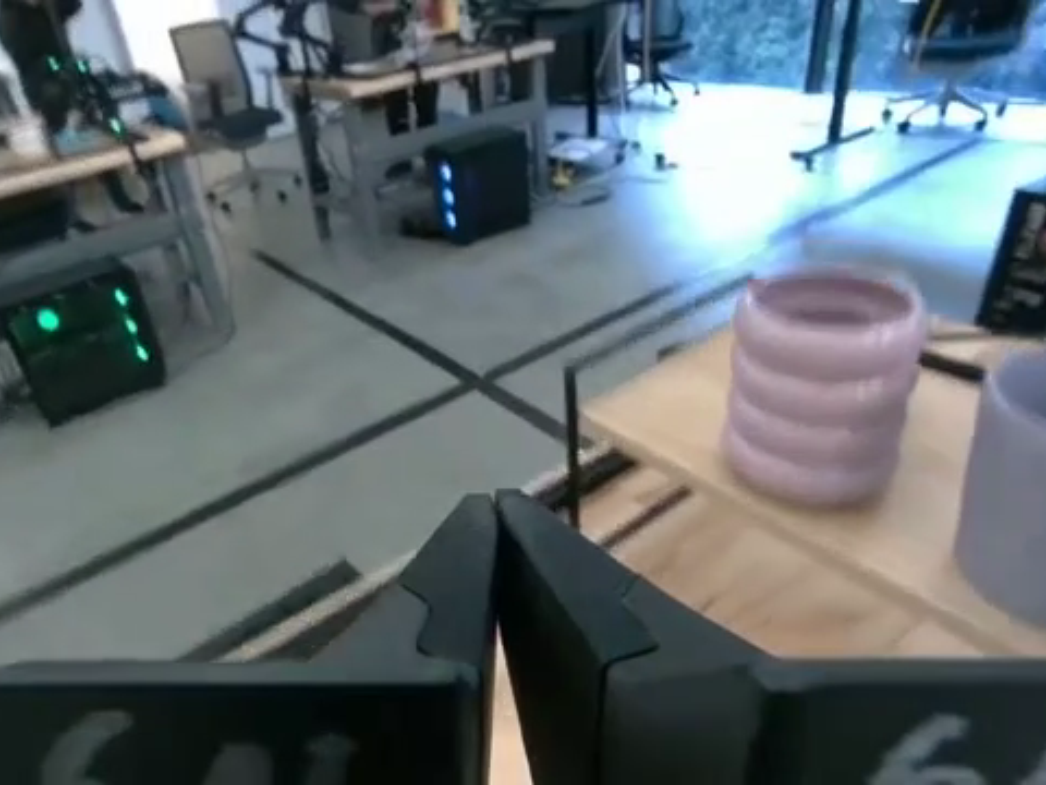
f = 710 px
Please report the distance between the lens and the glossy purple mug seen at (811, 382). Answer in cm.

Approximately 33.9 centimetres.

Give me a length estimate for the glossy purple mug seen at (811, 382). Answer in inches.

Approximately 4.9 inches.

